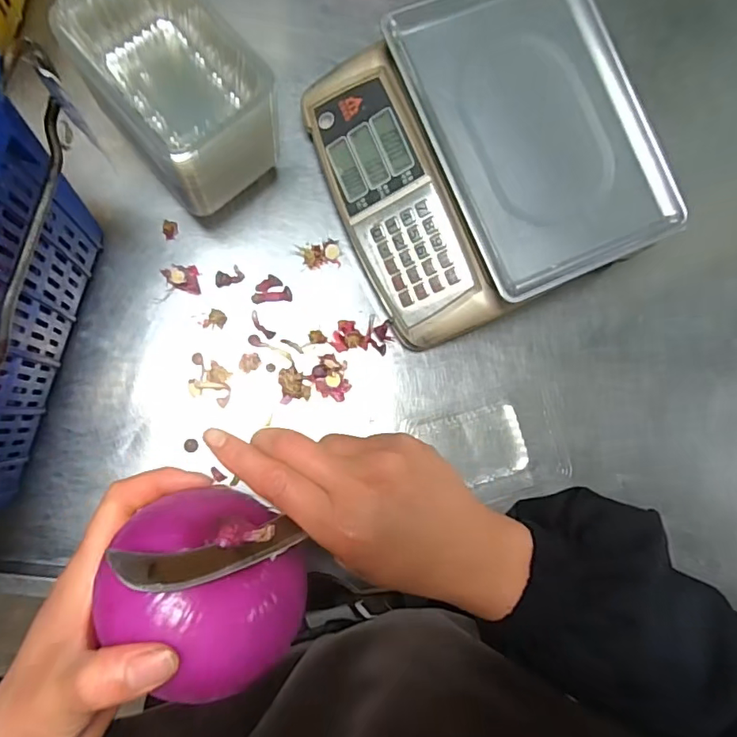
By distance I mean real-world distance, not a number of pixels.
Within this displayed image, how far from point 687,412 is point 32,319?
0.77 meters

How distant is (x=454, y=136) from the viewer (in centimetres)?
55.9

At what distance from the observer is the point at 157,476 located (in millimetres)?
261

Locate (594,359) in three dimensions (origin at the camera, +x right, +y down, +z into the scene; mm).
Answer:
(290, -10, 674)

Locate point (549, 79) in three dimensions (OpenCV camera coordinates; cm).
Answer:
(19.6, -31.4, 57.3)

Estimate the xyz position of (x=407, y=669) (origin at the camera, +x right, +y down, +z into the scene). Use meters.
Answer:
(0.020, 0.156, 0.264)

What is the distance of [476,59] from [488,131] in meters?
0.07

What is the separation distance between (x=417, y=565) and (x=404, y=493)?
36 mm

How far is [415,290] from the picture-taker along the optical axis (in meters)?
0.60

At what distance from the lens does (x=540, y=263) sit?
563mm

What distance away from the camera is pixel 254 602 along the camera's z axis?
0.22 meters

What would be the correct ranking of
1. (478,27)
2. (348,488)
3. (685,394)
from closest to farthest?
1. (348,488)
2. (478,27)
3. (685,394)

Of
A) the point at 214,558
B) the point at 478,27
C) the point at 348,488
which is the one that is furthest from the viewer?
the point at 478,27

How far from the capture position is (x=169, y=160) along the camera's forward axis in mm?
475

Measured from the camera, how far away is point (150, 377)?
582mm

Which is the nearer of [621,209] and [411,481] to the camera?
[411,481]

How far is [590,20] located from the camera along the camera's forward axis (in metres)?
0.58

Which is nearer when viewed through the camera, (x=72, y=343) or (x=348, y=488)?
(x=348, y=488)

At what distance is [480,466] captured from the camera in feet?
2.08

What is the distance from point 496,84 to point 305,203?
9.85 inches

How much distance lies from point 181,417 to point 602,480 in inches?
20.50

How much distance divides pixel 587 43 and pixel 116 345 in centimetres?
62.1
